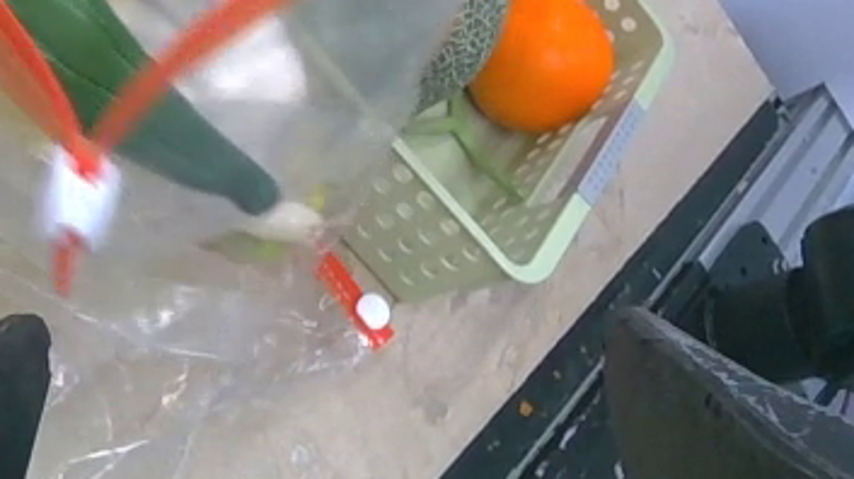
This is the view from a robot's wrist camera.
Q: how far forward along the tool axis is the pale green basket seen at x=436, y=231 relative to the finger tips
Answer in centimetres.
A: 16.5 cm
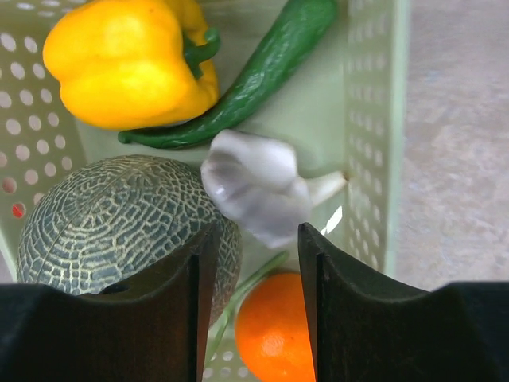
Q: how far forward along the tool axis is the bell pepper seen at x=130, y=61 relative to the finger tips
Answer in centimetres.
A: 5.7 cm
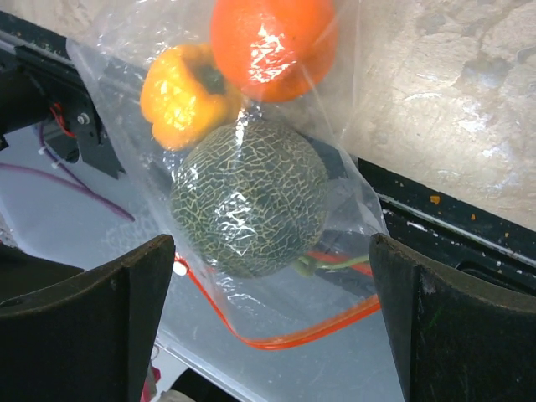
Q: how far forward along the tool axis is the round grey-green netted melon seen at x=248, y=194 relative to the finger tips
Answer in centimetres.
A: 5.5 cm
